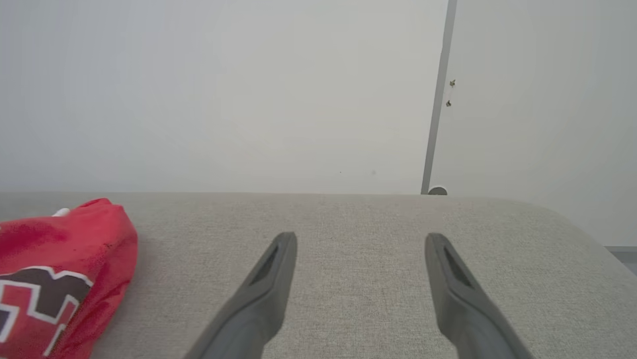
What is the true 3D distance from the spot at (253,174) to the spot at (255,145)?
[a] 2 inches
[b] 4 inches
[a] 2 inches
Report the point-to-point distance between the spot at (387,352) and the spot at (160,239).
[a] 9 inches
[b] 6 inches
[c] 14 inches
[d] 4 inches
[a] 9 inches
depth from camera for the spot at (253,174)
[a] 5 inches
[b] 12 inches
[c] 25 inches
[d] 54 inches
[c] 25 inches
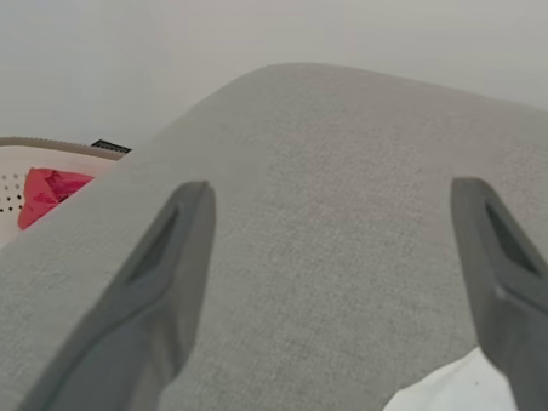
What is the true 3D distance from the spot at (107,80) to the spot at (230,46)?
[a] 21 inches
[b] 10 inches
[b] 10 inches
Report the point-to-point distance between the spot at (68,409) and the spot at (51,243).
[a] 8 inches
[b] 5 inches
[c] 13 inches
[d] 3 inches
[c] 13 inches
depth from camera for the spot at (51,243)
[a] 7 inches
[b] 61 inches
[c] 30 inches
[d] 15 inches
[d] 15 inches
